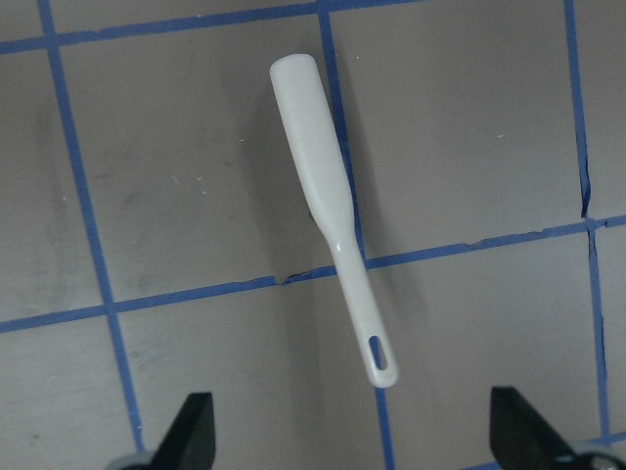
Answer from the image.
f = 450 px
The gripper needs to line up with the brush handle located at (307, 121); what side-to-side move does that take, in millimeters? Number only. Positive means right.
-20
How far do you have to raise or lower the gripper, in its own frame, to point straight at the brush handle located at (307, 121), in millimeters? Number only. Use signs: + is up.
+128
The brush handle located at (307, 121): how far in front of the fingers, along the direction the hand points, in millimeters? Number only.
218
